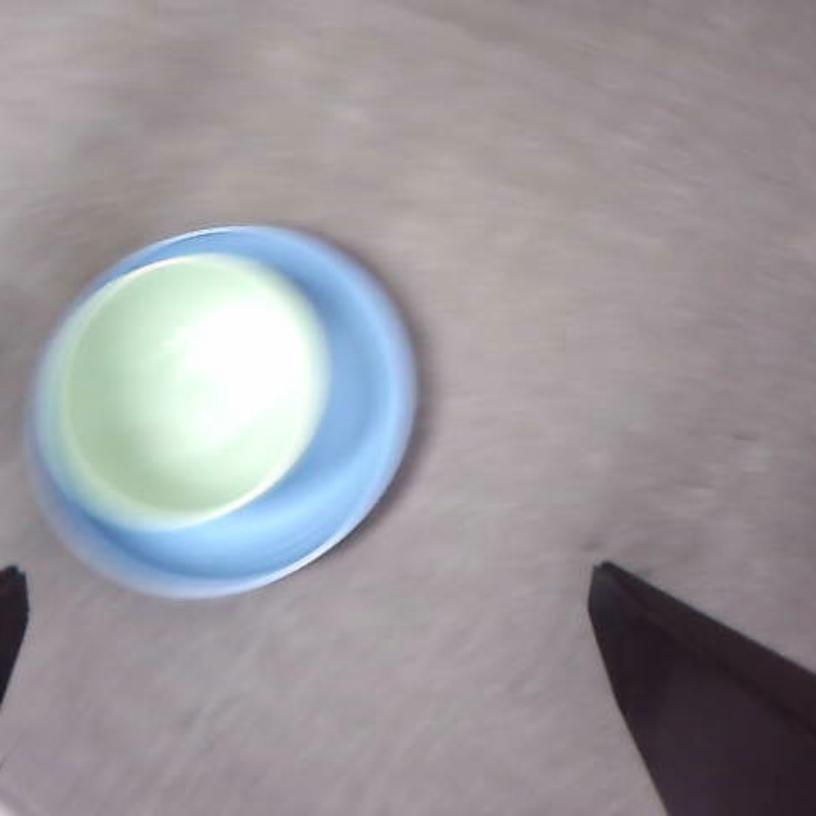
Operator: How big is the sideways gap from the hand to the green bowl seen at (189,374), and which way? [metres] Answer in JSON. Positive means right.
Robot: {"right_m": -0.065}
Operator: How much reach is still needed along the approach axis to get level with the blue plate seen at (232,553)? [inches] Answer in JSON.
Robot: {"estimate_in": 8.9}
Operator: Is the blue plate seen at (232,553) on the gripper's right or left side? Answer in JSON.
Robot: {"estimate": "left"}
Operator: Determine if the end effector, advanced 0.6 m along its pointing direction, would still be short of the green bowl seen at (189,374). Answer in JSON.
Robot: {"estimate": false}
